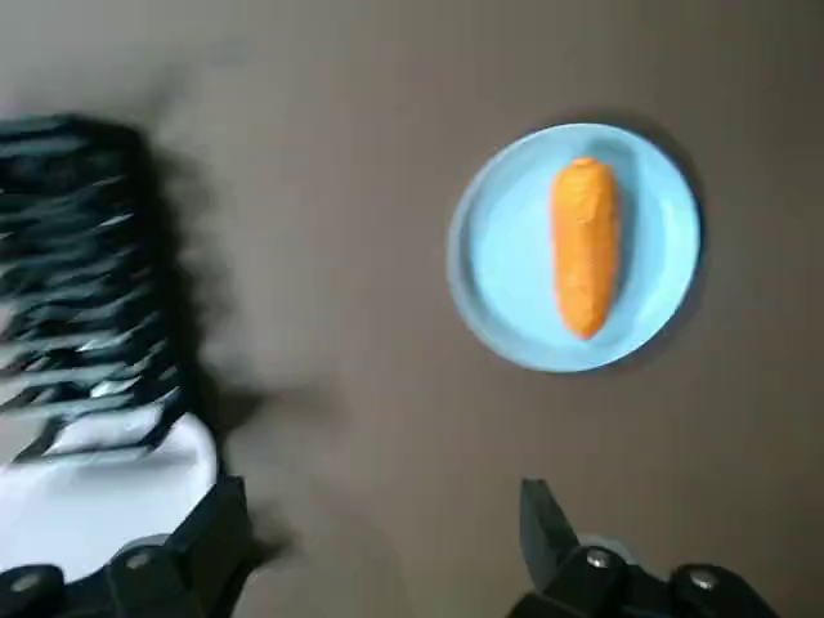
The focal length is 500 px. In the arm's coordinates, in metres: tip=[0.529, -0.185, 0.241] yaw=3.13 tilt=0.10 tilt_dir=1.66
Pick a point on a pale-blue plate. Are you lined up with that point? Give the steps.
Pale-blue plate: pixel (515, 296)
Spot straight below the gripper: (400, 311)
Gap right in the image ≈ 0.091 m
Gap up in the image ≈ 0.011 m
Image right, in the arm's axes = (cos(yaw), sin(yaw)) = (cos(3.13), sin(3.13)) = (-1.000, 0.012)
Image up, in the arm's axes = (-sin(yaw), cos(yaw)) = (-0.012, -1.000)
Move = gap right × image right + gap up × image up = 0.091 × (-1.000, 0.012) + 0.011 × (-0.012, -1.000) = (-0.091, -0.010) m
Goal = tip + move = (0.529, -0.185) + (-0.091, -0.010) = (0.438, -0.195) m
Length of the move = √((-0.091)² + (-0.010)²) = 0.092 m
Lined up (within 0.02 m)? 0.092 ≥ 0.02, so no
